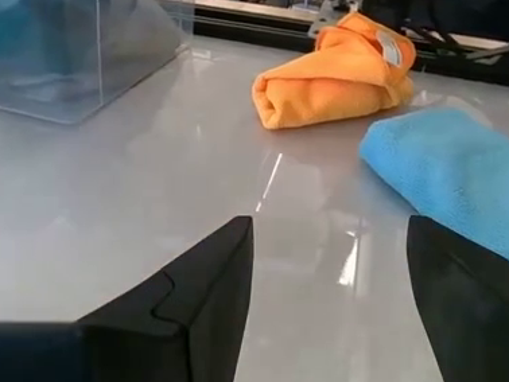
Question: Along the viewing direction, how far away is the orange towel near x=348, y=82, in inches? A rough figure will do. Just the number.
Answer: 14

